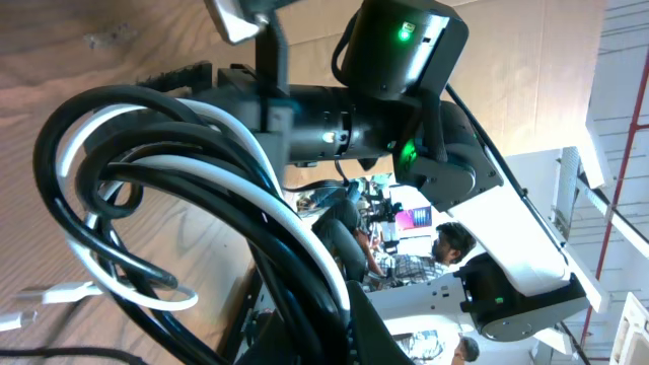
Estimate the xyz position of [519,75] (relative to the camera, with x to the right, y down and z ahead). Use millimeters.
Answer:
(477, -266, 808)

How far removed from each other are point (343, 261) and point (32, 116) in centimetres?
186.7

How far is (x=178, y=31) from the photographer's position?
19.39 inches

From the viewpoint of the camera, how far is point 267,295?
1.990 feet

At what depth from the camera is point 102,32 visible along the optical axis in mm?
354

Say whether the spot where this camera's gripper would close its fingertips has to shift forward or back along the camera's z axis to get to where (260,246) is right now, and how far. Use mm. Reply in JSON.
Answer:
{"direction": "back", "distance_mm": 25}

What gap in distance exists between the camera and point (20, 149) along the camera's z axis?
0.853 ft

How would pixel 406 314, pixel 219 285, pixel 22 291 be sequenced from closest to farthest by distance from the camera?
pixel 22 291 < pixel 406 314 < pixel 219 285

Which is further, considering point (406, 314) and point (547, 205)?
point (547, 205)

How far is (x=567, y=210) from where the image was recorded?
355.3 centimetres

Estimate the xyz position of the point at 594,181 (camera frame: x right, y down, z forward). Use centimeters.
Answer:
(248.1, -0.8, 301.8)

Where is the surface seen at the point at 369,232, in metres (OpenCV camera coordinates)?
(0.301, 0.351, 2.325)

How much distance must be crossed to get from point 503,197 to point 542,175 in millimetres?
4014

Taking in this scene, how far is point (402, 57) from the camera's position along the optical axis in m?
0.200

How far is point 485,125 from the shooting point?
0.882 m

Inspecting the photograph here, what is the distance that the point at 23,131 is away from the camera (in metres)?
0.264

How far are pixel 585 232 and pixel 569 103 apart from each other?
3.506 meters

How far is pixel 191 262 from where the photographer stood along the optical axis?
0.452m

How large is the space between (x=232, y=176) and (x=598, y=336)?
506.4 centimetres

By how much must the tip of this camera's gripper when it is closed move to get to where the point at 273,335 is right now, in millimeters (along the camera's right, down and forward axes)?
(-9, -4, -32)

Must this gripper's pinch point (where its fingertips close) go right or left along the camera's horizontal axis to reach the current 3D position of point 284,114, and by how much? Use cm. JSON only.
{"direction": "left", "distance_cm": 2.3}

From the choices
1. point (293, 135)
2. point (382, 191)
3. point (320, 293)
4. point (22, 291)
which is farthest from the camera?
point (382, 191)

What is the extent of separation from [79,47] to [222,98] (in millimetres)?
251

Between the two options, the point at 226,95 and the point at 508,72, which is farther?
the point at 508,72

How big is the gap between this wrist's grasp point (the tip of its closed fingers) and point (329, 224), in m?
1.997

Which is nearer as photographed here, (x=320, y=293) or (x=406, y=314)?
(x=320, y=293)

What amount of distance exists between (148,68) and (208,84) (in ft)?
0.837
